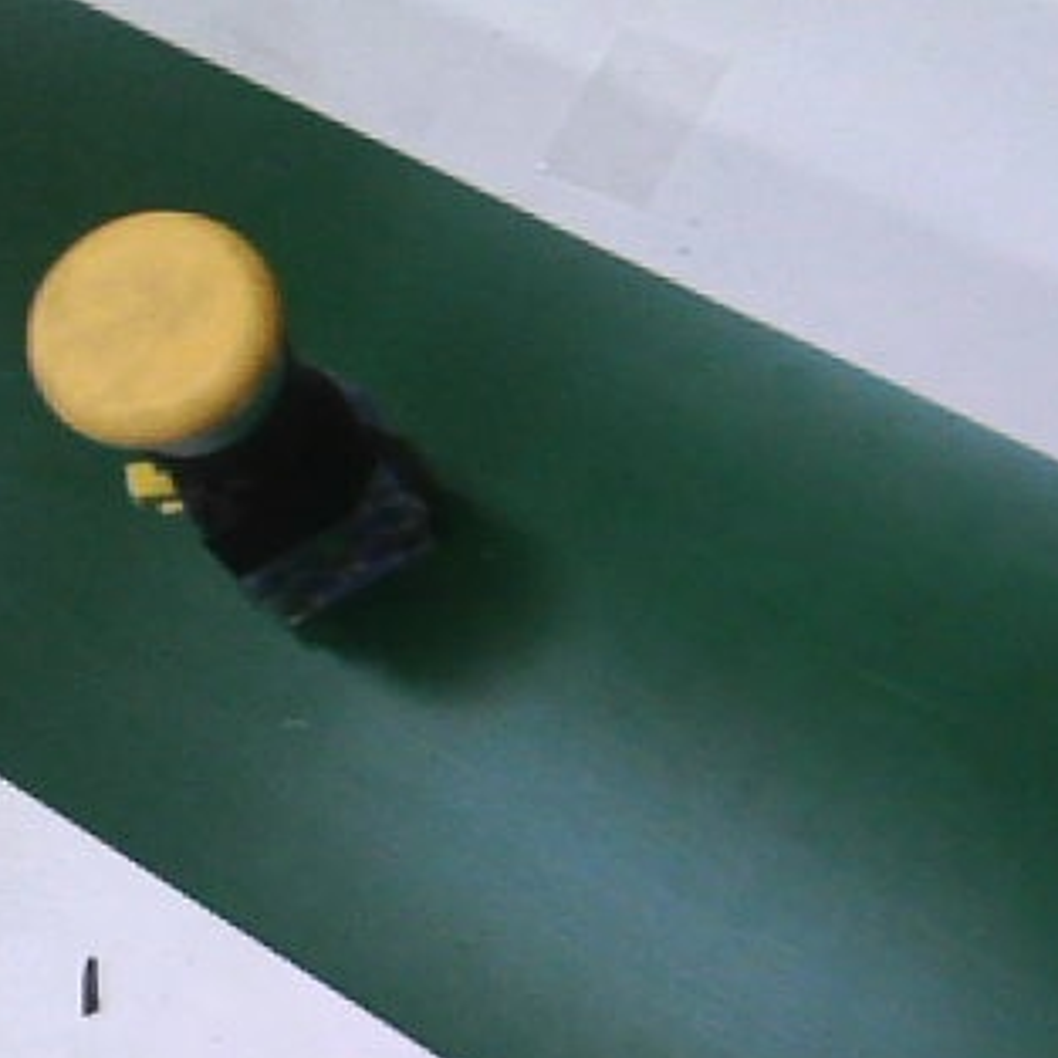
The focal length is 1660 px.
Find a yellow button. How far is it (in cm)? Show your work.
Location: (157, 339)
Endpoints: (28, 332), (282, 332)
Size in pixels = 282 - 28 = 254 px
Physical size ~ 3.6 cm
Depth = focal length * physical size / size in pixels = 1660 * 3.6 / 254 = 23.5 cm
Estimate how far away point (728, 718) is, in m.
0.293
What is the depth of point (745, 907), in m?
0.283
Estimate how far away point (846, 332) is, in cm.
39.0
